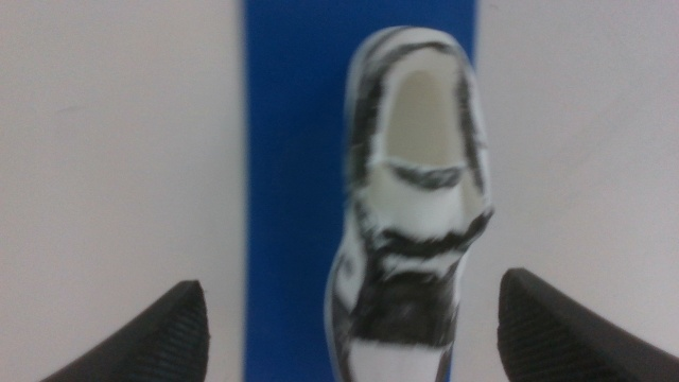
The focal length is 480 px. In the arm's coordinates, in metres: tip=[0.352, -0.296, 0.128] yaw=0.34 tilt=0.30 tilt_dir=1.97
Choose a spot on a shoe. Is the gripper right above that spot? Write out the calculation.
Shoe: at (413, 222)
Where the gripper would land: (354, 277)
Gap right in the picture ≈ 0.019 m
Gap up in the picture ≈ 0.019 m
Picture right, in the arm's axes = (cos(yaw), sin(yaw)) = (cos(0.34), sin(0.34)) = (0.943, 0.333)
Picture up, in the arm's axes = (-sin(yaw), cos(yaw)) = (-0.333, 0.943)
Move = gap right · picture right + gap up · picture up = 0.019 · (0.943, 0.333) + 0.019 · (-0.333, 0.943) = (0.012, 0.024) m
Target = tip + move = (0.352, -0.296) + (0.012, 0.024) = (0.364, -0.272) m
Distance to move = √(0.012² + 0.024²) = 0.027 m
Lined up (within 0.02 m)? 0.027 ≥ 0.02, so no
